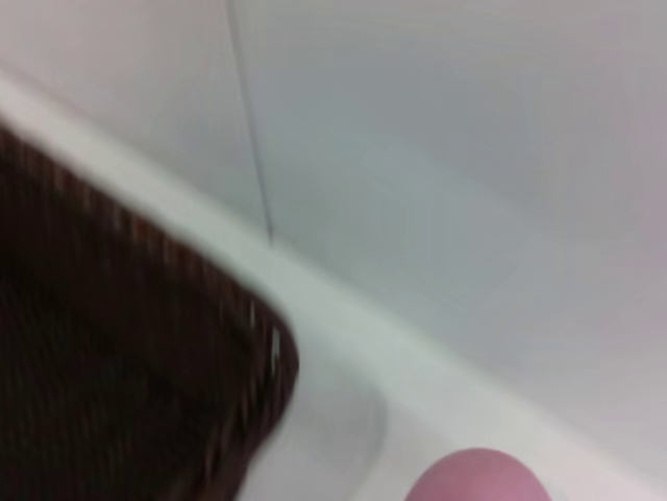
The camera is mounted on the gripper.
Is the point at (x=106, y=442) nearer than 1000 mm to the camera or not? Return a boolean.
True

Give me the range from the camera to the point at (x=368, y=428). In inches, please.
Approximately 17.1 in.

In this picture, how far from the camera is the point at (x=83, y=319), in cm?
Approximately 47.2 cm.

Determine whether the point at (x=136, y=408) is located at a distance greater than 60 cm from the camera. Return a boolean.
False

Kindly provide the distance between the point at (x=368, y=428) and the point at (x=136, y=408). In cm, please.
Approximately 15.9 cm.

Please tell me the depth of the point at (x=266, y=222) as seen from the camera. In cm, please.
Approximately 50.1 cm.

